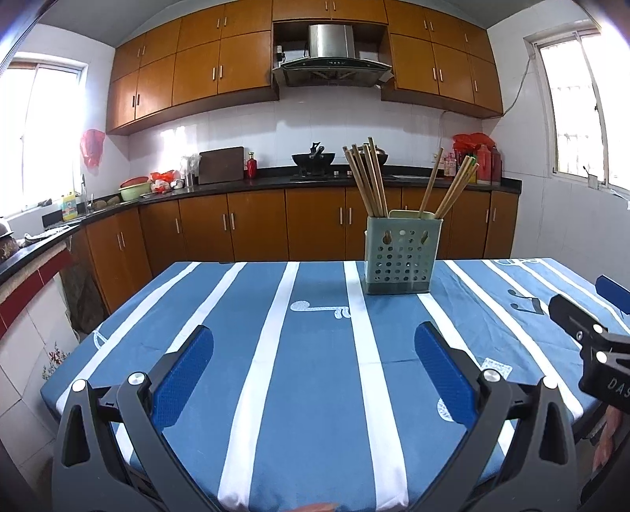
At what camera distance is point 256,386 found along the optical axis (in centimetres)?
23.9

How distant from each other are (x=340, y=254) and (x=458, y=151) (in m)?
1.49

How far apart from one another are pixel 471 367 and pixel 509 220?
2.19m

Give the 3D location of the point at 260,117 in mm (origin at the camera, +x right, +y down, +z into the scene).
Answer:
(-455, -1168, 1785)

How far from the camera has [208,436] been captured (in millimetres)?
168

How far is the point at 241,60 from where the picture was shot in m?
1.29

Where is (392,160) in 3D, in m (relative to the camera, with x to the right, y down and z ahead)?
(0.679, -0.831, 1.925)

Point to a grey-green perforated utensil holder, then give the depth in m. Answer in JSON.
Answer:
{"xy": [400, 256], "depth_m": 0.402}

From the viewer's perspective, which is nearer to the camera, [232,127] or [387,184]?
[387,184]

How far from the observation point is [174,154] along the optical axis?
6.071ft

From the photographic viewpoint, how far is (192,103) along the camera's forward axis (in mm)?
1427

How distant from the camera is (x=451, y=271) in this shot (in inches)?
19.93

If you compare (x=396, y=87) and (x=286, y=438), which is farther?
(x=396, y=87)

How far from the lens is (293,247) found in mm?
1589

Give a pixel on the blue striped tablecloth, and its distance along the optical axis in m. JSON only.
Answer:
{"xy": [315, 355], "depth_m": 0.290}

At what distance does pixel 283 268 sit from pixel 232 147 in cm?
174.0

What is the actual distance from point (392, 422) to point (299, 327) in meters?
0.20

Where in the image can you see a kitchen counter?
(276, 177)

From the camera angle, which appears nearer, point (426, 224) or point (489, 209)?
point (426, 224)

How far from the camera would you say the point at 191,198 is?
4.741 ft
